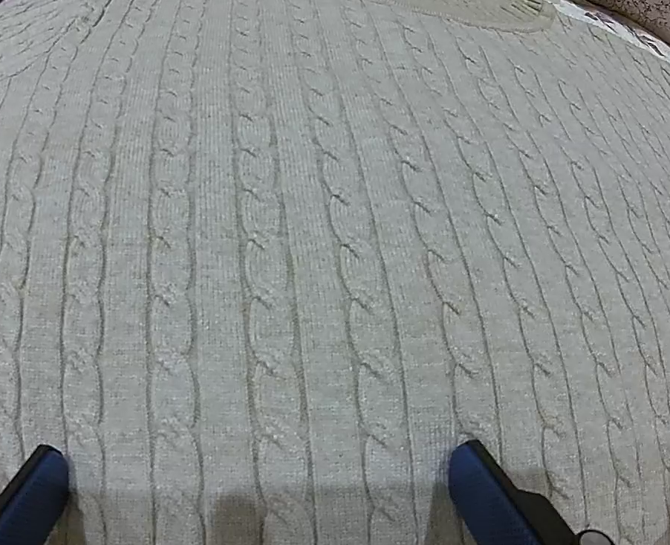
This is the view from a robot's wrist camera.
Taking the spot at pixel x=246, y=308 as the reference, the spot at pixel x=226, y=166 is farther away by 2.5 cm.
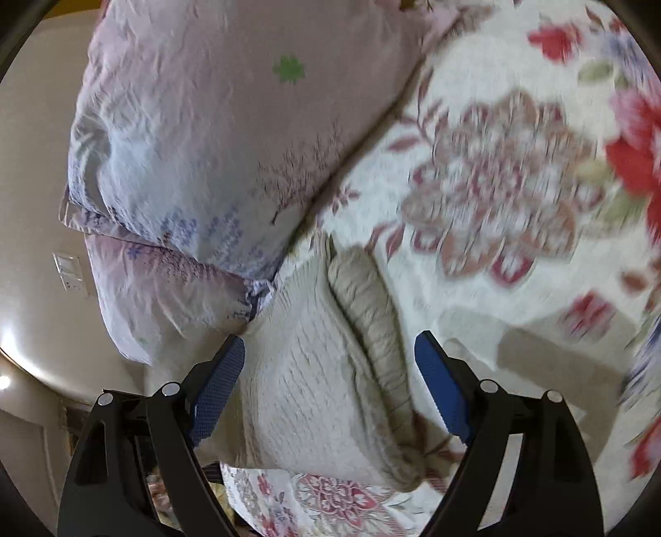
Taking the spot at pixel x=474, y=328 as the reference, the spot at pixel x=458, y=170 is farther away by 2.0 cm.
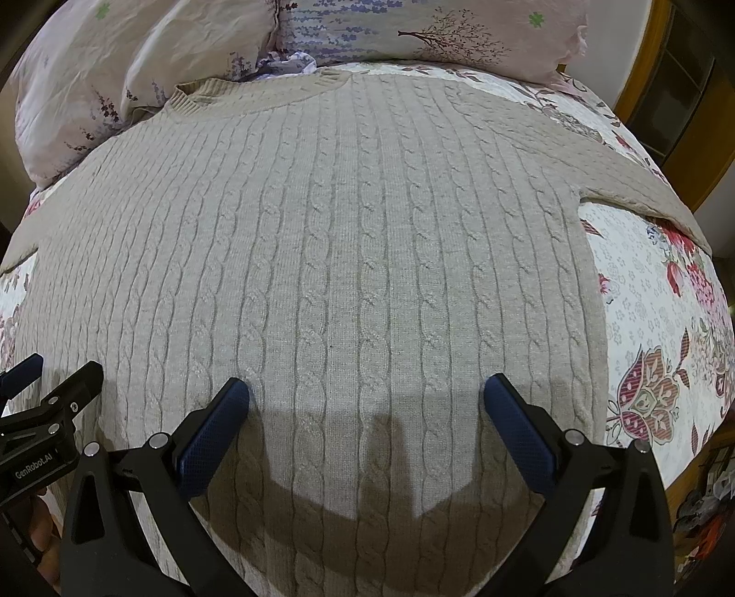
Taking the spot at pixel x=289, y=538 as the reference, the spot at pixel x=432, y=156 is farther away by 7.5 cm.
